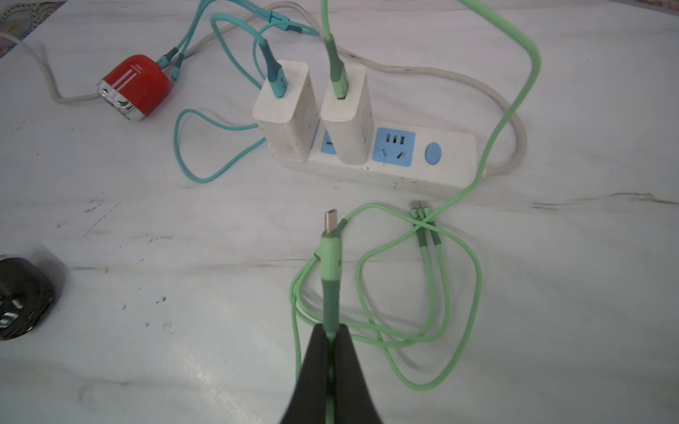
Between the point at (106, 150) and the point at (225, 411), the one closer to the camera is the point at (225, 411).
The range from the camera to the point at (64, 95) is 13 inches.
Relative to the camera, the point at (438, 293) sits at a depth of 8 inches.
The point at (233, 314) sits 9 inches from the camera.
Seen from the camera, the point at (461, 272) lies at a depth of 8 inches.
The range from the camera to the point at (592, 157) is 9 inches.
